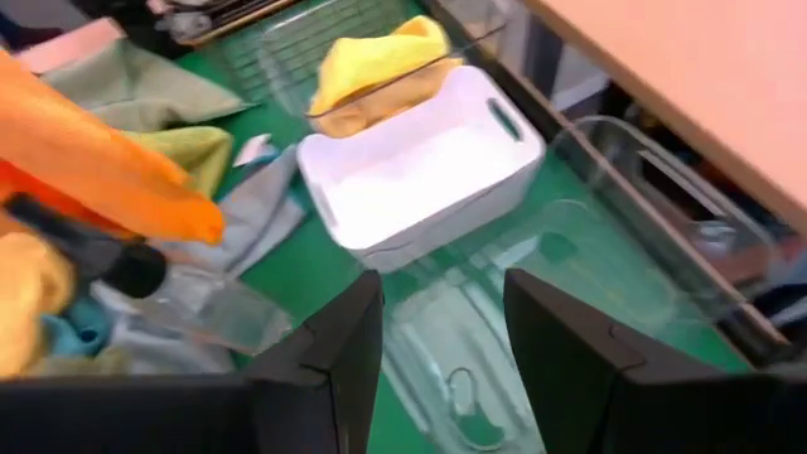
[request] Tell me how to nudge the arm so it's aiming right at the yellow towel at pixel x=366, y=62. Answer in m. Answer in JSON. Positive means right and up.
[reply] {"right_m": -0.047, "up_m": 0.065}
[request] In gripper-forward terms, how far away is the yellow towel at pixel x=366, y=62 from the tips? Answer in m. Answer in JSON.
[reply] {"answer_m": 0.344}
